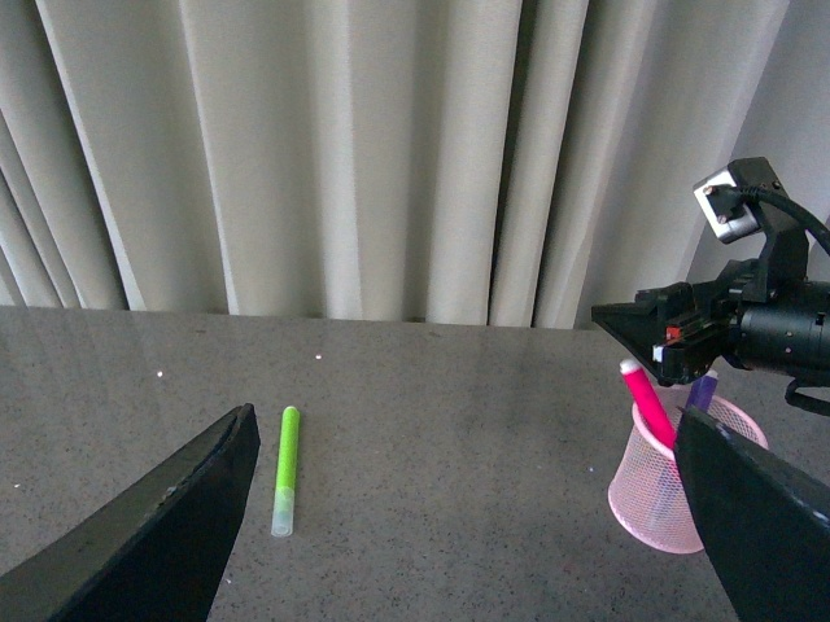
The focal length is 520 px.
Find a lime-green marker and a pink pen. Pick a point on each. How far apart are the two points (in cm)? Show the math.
Lime-green marker: pixel (287, 465), depth ~ 43.3 cm
Pink pen: pixel (646, 401), depth ~ 35.8 cm
Gap across the image ~ 27.6 cm
Depth gap = 43.3 - 35.8 = 7.5 cm
Distance = sqrt(gap across the image**2 + depth gap**2) = sqrt(27.6**2 + 7.5**2) = 28.6 cm
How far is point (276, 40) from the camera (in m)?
0.51
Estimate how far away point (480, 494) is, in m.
0.43
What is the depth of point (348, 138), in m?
0.53
